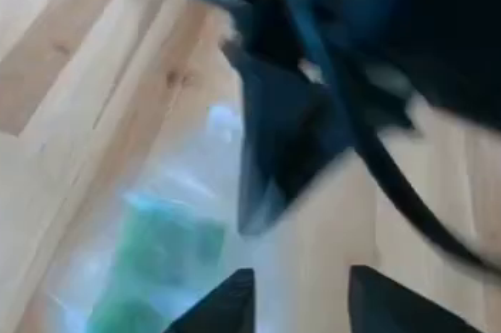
fingers to the bag located at <153, 261> forward along the gripper's axis: 17.4cm
end effector lateral offset to the bag located at <153, 261>: left 7.7cm
